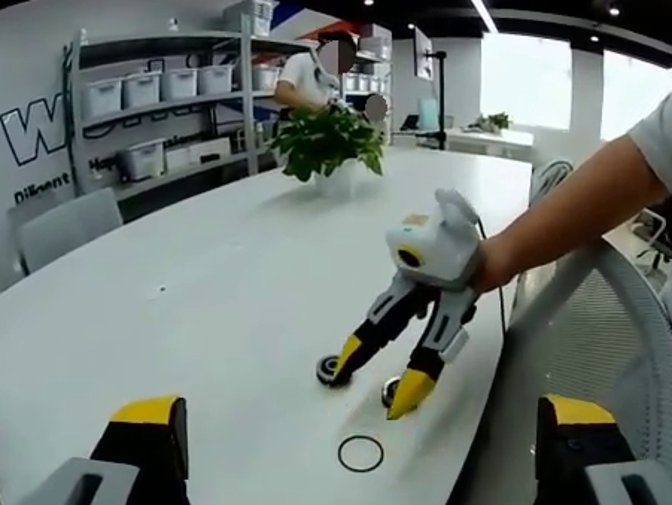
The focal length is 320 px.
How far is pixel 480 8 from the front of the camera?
2.92 meters

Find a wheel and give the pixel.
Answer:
(331, 373)

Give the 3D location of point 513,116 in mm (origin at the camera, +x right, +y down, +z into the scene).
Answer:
(2959, -2364, 4421)

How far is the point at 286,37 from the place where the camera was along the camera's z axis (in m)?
3.17

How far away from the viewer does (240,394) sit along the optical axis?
342mm

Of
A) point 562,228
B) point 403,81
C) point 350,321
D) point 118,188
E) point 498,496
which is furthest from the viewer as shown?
point 403,81

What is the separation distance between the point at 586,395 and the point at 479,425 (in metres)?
0.12

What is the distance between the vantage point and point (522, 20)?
352.1 centimetres

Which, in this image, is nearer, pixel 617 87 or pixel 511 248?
pixel 511 248

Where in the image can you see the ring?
(362, 453)

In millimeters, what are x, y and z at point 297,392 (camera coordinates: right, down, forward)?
(-49, 163, 343)

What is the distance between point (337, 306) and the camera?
493 mm

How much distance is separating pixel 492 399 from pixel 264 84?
9.536ft

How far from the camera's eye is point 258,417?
0.31 m

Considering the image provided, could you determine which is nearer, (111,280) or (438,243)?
(438,243)

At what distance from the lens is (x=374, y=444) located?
0.895 ft

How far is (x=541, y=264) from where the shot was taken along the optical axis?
278 mm

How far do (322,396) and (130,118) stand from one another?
2676 mm

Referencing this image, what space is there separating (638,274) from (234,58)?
134.21 inches
